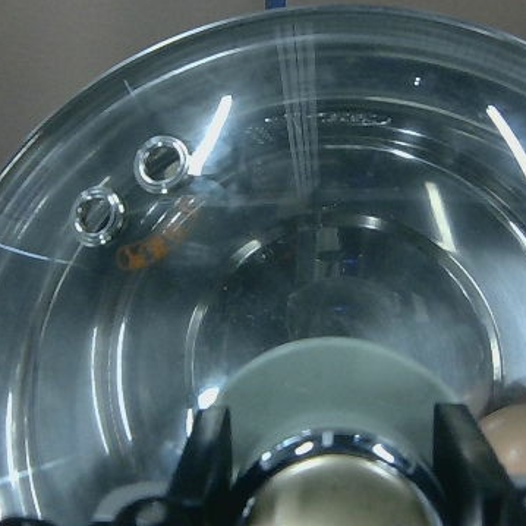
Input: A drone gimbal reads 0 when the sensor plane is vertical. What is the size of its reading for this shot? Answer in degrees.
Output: 81°
